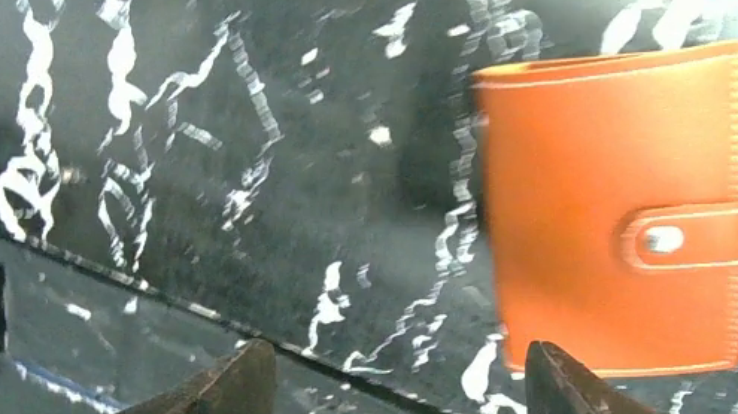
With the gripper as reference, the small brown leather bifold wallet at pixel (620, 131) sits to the right.
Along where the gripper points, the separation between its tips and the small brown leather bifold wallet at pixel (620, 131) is 7 cm.
